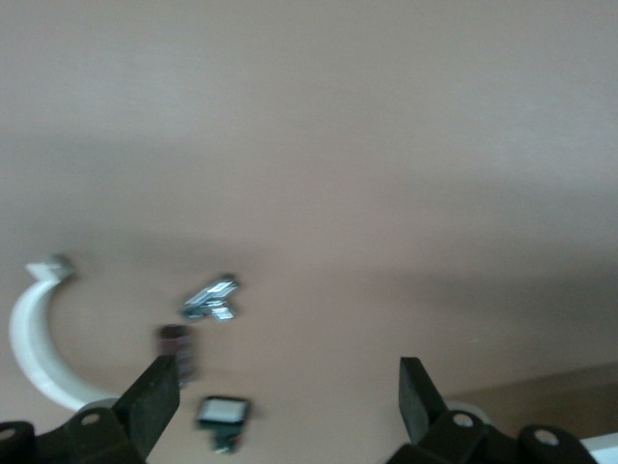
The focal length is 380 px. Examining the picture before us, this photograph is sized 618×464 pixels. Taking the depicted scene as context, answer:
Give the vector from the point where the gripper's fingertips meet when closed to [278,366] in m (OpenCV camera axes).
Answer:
(-0.024, 0.074, 0.225)

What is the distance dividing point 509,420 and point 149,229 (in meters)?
0.417

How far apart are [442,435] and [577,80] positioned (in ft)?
1.096

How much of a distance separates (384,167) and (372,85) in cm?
7.0

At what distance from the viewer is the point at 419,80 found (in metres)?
0.315

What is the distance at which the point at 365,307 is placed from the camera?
368mm

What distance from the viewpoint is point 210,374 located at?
0.395m

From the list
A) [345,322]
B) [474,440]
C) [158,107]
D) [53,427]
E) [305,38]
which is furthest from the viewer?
[53,427]

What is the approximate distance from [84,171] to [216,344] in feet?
0.693

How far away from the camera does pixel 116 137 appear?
34.0 centimetres

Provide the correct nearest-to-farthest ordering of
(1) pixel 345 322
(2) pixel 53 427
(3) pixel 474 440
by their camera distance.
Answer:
(3) pixel 474 440 < (1) pixel 345 322 < (2) pixel 53 427

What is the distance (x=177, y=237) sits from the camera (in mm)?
361

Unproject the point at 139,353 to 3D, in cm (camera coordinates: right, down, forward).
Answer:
(-18.3, 12.4, 39.4)

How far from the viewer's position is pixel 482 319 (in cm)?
36.5

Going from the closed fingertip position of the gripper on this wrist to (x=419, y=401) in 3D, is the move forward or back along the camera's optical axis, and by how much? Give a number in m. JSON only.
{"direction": "back", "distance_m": 0.046}

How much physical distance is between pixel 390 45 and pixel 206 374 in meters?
0.363

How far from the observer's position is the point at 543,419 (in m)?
0.388

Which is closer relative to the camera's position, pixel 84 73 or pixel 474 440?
pixel 474 440

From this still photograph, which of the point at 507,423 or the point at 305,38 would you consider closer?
the point at 305,38

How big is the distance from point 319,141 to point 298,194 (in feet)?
0.167

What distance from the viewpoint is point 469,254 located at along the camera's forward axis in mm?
349

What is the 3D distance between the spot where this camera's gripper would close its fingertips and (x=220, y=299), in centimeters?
20.9

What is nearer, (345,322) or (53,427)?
(345,322)

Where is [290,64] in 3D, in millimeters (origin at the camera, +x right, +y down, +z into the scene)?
(-19, -146, 317)

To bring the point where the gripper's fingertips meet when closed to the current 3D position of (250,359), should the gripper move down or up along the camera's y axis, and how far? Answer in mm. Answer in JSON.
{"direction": "down", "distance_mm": 65}

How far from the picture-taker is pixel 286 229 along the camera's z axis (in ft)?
1.157

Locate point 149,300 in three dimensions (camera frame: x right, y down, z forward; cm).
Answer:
(-16.5, 6.5, 37.8)
